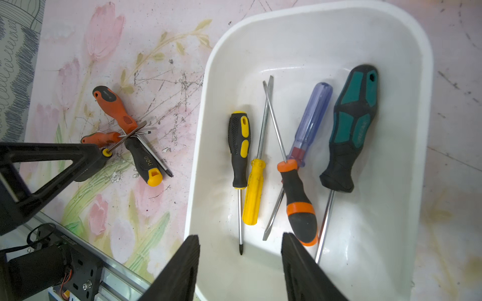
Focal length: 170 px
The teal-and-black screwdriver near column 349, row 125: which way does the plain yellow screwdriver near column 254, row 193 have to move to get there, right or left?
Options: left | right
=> right
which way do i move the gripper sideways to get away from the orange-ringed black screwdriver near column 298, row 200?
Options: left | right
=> left
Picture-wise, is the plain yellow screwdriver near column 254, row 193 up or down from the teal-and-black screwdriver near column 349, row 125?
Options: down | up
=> down
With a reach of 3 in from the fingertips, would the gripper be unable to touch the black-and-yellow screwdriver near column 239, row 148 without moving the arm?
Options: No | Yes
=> Yes
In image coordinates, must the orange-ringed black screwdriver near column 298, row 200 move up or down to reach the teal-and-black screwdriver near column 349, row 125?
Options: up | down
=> up
